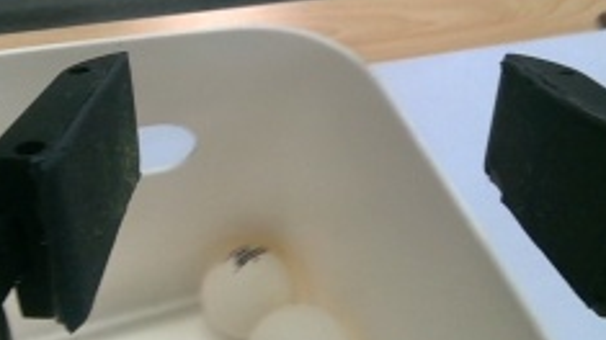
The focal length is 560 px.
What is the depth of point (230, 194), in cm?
22.6
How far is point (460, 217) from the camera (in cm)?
13.3
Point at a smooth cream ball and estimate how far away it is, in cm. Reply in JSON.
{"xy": [246, 284], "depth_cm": 25.4}
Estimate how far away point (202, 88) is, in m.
0.184
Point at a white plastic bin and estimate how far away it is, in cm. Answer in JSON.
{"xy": [308, 179], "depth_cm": 21.3}
